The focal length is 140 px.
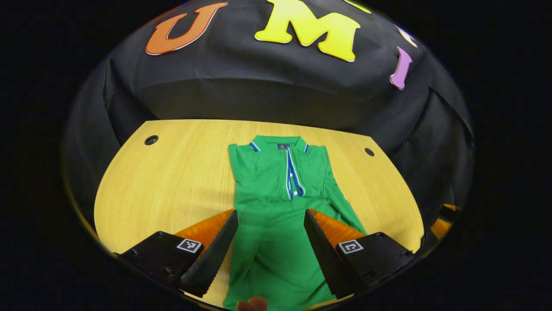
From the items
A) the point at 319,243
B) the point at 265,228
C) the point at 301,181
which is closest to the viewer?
the point at 319,243

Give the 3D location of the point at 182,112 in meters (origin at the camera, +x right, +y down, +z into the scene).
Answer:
(-0.333, -0.188, 0.387)

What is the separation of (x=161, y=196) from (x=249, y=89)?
0.398 m

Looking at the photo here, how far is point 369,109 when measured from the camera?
44.5 centimetres

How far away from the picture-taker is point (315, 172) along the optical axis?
0.321 meters

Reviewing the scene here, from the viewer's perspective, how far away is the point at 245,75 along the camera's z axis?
327 millimetres

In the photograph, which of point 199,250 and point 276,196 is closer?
point 199,250

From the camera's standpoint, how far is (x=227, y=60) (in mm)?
282

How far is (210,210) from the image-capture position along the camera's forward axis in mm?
215

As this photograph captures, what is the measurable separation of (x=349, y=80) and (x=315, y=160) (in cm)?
35.2

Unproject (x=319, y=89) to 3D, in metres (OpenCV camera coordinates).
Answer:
(0.146, -0.259, 0.384)

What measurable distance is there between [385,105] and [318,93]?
343mm

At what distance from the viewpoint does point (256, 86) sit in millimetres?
360

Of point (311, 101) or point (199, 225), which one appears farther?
point (311, 101)

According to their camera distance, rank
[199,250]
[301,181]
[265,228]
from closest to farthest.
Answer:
1. [199,250]
2. [265,228]
3. [301,181]

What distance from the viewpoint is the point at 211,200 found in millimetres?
232

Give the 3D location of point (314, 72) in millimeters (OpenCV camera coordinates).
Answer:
(122, -301, 334)

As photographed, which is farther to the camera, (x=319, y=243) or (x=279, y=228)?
(x=279, y=228)

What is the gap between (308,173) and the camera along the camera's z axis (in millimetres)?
314

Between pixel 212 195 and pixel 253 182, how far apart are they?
8.8 centimetres

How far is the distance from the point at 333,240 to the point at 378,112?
63.0 centimetres

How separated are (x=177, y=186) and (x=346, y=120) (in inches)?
24.64

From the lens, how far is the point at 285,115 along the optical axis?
460mm
